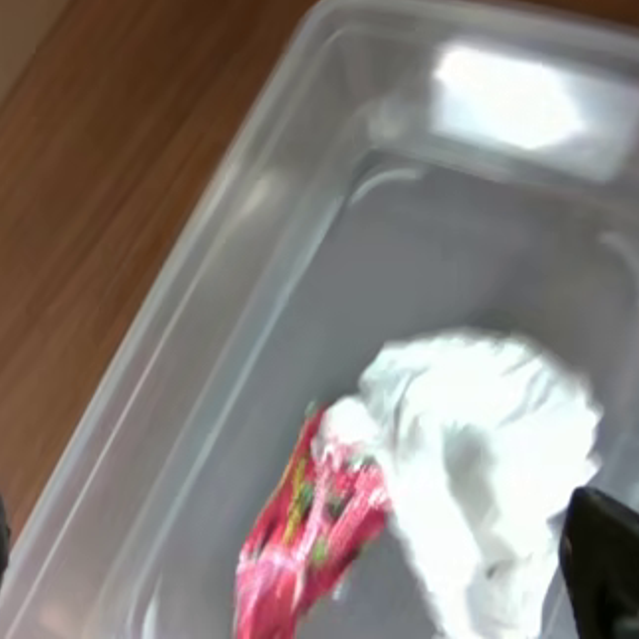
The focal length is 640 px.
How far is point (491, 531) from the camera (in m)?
0.245
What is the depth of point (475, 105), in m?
0.281
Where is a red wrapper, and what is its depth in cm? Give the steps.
Position in the image: (321, 519)
Opposite edges: (261, 514), (352, 561)
Span in the image = √((352 - 261)² + (561 - 514)²) = 102 px
Actual span ≈ 4.3 cm
Depth = focal length × actual span / span in the image = 640 × 4.3 / 102 = 27.0 cm
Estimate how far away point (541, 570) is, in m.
0.239
